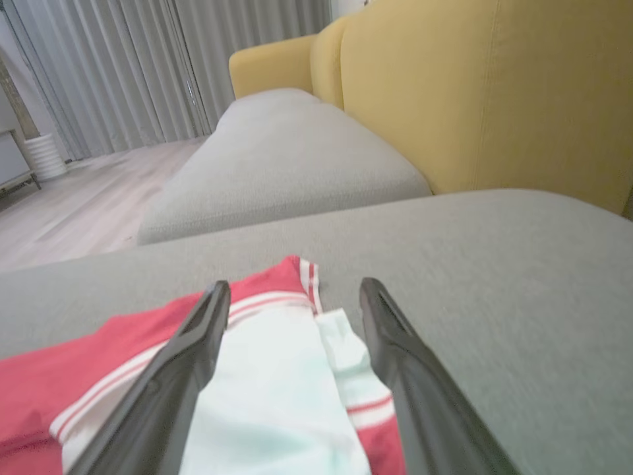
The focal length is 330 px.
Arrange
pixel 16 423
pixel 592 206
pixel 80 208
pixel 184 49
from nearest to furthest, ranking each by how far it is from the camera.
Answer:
pixel 16 423, pixel 592 206, pixel 80 208, pixel 184 49

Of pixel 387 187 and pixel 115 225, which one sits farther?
pixel 115 225

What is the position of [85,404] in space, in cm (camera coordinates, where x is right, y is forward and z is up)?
(-11.8, 14.9, -8.5)

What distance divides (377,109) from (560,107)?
1.745 ft

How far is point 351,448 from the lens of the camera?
13.5 cm

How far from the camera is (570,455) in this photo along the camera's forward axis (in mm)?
140

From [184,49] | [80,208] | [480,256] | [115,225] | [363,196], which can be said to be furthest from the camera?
[184,49]

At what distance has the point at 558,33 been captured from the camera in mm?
441

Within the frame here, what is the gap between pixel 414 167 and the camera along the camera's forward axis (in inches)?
25.34

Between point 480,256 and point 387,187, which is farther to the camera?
point 387,187

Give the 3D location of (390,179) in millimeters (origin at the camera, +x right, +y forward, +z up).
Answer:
(126, 584, 99)

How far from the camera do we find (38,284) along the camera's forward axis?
0.330 metres

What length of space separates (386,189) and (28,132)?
345.8 centimetres

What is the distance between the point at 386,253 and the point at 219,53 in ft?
11.535

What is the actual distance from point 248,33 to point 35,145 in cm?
211.9

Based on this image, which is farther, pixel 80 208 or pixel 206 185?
pixel 80 208

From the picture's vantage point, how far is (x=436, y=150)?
24.02 inches

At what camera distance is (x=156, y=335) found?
192 millimetres

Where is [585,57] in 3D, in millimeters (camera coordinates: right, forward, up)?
(353, 456, 236)

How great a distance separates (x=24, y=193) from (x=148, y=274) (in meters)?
3.098

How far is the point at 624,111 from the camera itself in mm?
500

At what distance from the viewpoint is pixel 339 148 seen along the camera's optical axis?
71.3 centimetres

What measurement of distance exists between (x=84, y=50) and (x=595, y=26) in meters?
3.923
